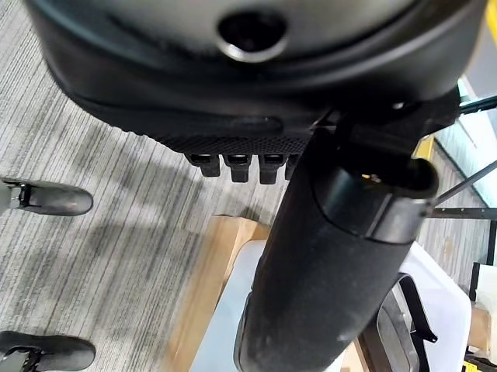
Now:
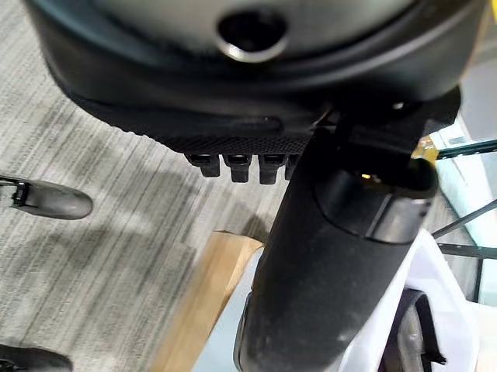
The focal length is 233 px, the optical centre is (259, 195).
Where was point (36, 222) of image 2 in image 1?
[43, 220]
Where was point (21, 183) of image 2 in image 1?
[22, 185]
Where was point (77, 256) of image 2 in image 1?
[85, 249]
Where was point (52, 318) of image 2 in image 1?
[70, 308]
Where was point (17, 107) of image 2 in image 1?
[8, 113]
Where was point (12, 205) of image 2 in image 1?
[18, 206]
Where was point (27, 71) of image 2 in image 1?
[13, 77]
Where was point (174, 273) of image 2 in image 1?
[179, 258]
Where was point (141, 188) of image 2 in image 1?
[137, 180]
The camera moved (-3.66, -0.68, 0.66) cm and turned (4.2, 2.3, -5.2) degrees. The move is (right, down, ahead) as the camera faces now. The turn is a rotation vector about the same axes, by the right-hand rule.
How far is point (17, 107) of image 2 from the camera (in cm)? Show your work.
Same point in image 1: (8, 113)
Lens distortion: too large to triangulate
Depth by eye ≈ 43.0 cm
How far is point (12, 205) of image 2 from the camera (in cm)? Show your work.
Same point in image 1: (18, 206)
Lens distortion: small
Corrected for the turn = (18, 206) rotated by (-4.2, -2.3, 5.2) degrees = (-4, 201)
Disparity in x = -4 - 12 = -16 px
Pixels from centre = -4 - 259 = -263 px
Depth = (focal length × move right - pixels from centre × move ahead) / disparity = (233 × (-3.66) - (-263) × 0.66) / (-16) = (-852.78 - (-173.58)) / (-16) = -679.2 / (-16) = 42.5 cm
